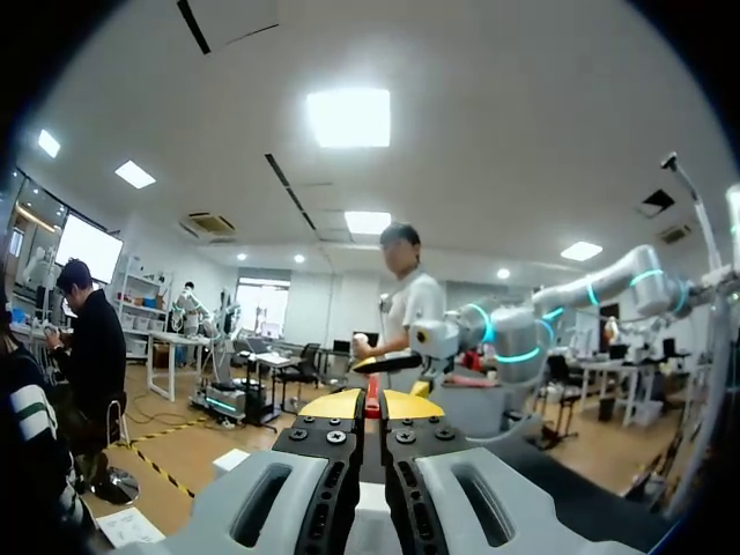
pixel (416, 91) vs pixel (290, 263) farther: pixel (290, 263)
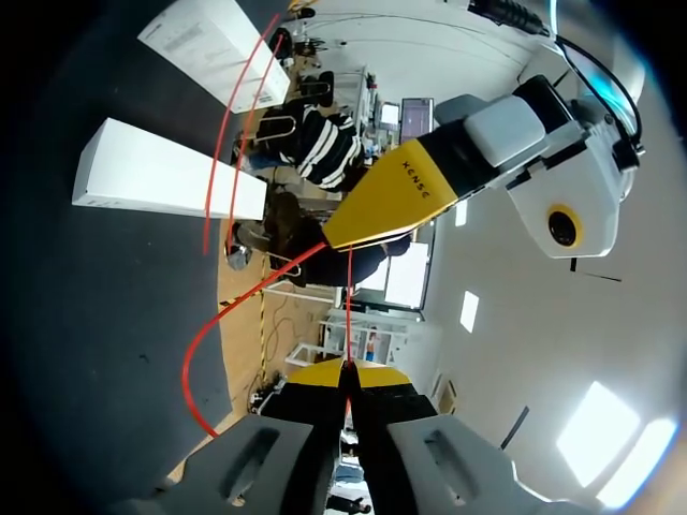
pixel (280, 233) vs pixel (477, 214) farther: pixel (477, 214)
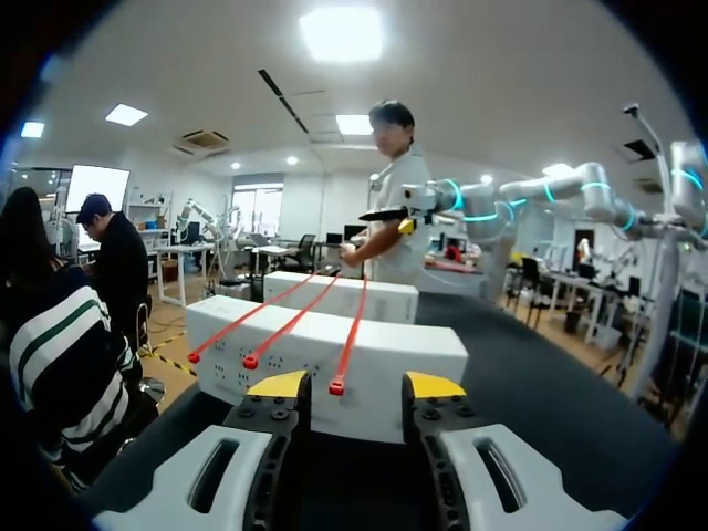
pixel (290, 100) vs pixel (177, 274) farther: pixel (177, 274)
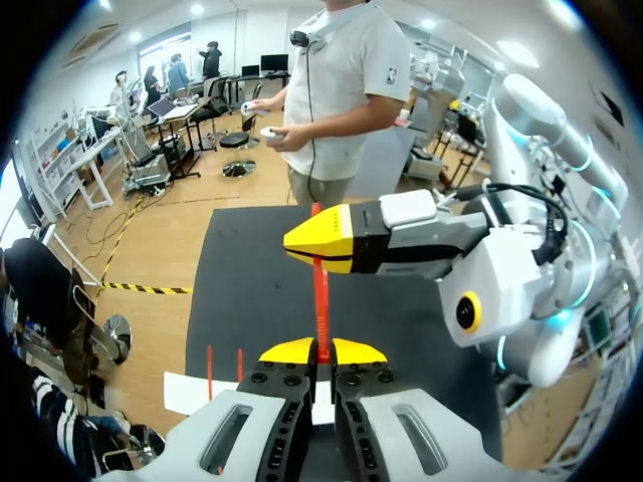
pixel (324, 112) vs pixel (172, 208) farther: pixel (172, 208)
